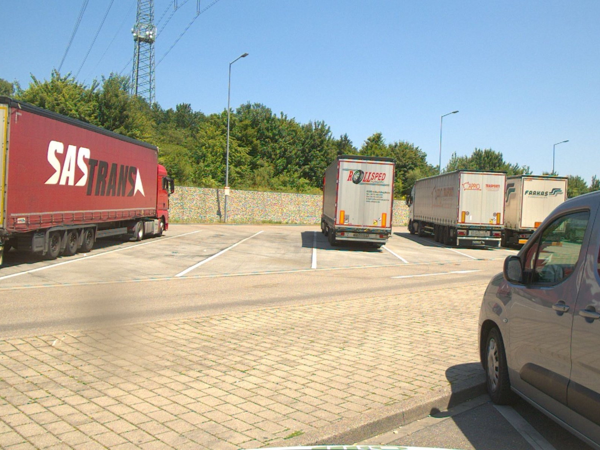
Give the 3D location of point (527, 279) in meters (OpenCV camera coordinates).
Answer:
(1.72, 0.40, 4.50)

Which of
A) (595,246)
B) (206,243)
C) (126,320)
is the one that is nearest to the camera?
(595,246)

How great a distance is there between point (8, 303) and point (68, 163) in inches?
344

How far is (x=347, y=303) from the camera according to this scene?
32.2 ft

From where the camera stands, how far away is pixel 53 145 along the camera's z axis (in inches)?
681

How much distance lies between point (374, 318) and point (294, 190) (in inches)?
1942

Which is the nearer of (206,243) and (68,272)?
(68,272)

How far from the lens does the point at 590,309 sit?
3.55 m

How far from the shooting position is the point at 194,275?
52.4 feet

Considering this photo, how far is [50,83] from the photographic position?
44.4 metres

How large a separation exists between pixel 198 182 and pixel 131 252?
2922 cm

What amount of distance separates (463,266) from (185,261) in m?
9.46

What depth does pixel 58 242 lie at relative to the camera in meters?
18.3

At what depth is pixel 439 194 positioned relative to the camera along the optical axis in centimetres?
3659

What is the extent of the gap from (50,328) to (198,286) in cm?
543

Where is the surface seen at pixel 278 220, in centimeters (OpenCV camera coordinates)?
(-184, -37, 5257)

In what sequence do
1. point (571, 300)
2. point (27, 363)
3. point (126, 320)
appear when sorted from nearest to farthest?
point (571, 300), point (27, 363), point (126, 320)

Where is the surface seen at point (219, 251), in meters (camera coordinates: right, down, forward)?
(-3.07, 0.95, 23.45)

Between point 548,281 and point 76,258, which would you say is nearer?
point 548,281

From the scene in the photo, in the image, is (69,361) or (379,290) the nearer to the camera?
(69,361)

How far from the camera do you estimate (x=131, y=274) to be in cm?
1575

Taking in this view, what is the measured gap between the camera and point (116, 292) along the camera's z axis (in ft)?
39.5

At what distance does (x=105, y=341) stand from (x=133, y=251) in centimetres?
1548
